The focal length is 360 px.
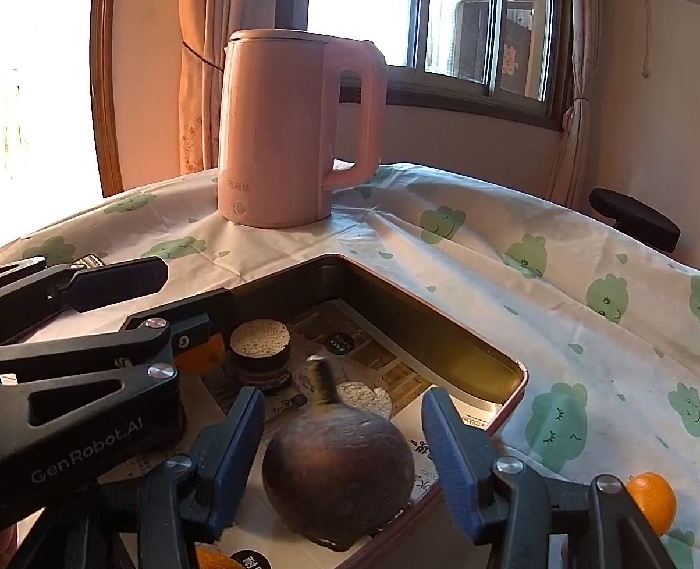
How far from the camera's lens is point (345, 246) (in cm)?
34.0

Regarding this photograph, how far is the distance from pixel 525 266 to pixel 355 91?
1029 millimetres

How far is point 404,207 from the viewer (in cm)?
38.4

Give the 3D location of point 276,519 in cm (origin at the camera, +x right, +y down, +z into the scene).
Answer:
(-3.1, 10.0, 12.6)

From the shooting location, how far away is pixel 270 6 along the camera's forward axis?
0.794 m

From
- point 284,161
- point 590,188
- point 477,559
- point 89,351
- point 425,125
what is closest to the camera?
point 89,351

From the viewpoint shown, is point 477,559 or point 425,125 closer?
point 477,559

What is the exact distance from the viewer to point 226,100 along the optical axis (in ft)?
1.087

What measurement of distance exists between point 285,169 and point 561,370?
311 mm

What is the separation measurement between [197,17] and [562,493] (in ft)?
3.419

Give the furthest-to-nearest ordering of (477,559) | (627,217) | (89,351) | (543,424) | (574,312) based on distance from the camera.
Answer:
1. (627,217)
2. (574,312)
3. (543,424)
4. (477,559)
5. (89,351)

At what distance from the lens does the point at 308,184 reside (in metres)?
0.372

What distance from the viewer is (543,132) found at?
1.725 m

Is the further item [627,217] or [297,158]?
[627,217]

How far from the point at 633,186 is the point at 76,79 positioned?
2.828m

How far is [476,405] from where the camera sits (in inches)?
7.13

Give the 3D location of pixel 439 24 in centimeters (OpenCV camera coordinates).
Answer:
(39.3, -113.9, 122.1)

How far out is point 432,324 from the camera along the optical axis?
7.68 inches

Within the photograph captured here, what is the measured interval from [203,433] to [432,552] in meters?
0.109

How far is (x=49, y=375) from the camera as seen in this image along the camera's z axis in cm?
6.9

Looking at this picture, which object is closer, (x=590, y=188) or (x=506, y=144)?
(x=506, y=144)

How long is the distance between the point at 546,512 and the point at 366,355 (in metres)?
0.167

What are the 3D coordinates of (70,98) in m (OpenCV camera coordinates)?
(-0.767, -0.534, 0.662)
